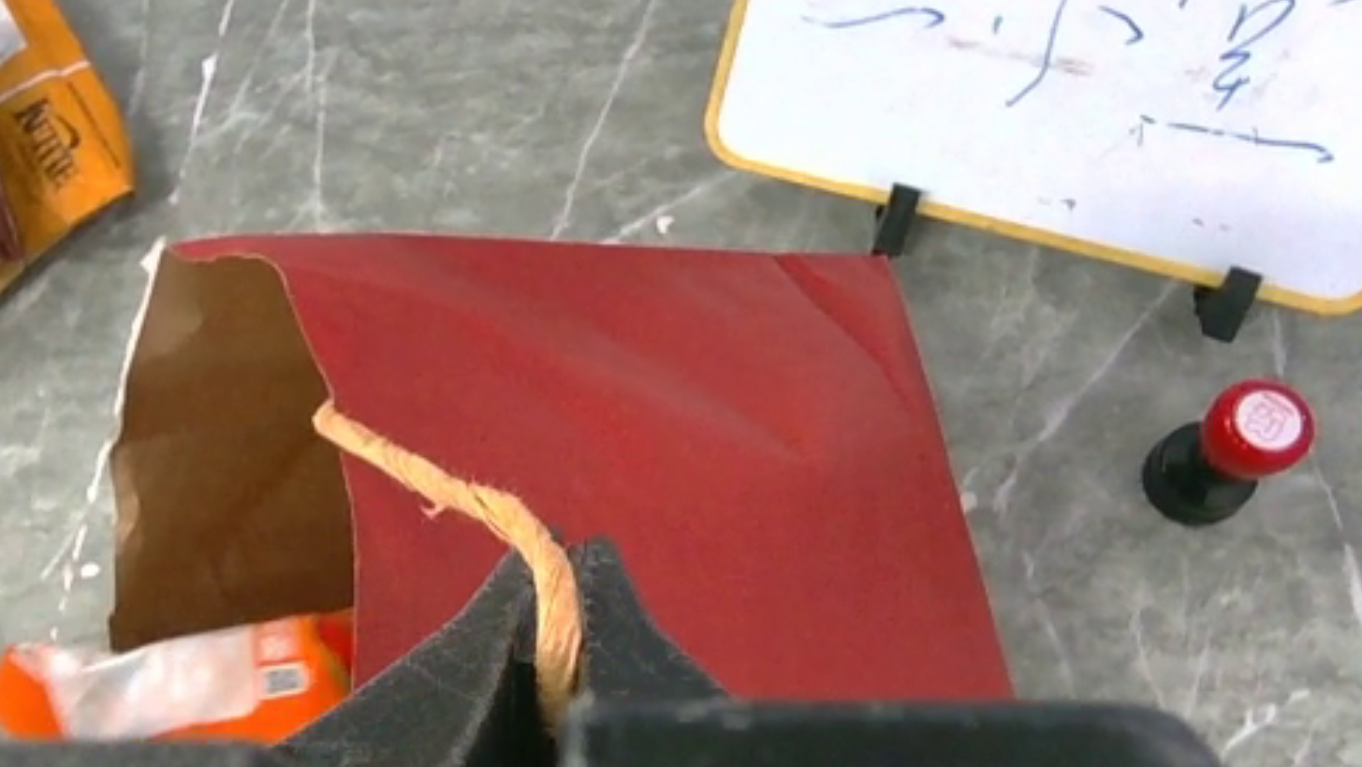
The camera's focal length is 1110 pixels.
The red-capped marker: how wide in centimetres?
approx. 3.1 cm

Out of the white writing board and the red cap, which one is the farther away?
the white writing board

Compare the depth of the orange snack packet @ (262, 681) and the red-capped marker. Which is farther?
the red-capped marker

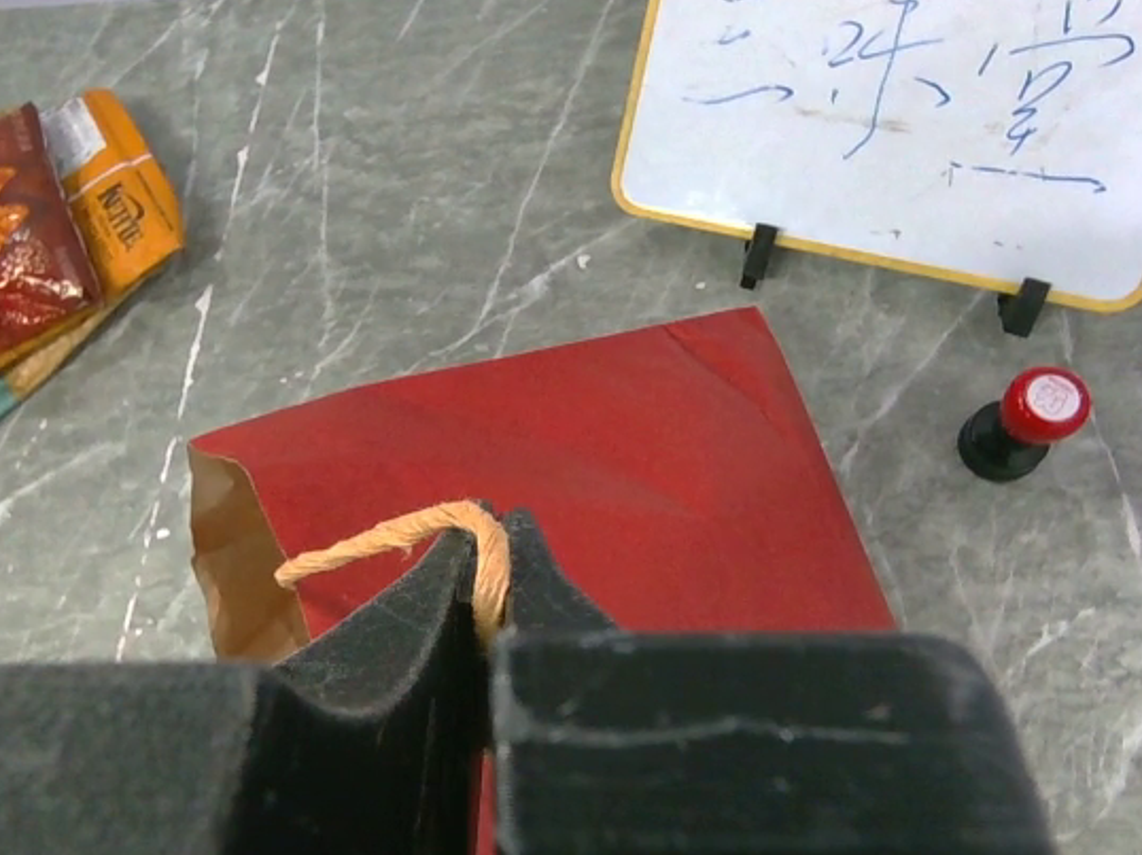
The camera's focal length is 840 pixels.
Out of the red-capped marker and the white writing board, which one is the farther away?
the white writing board

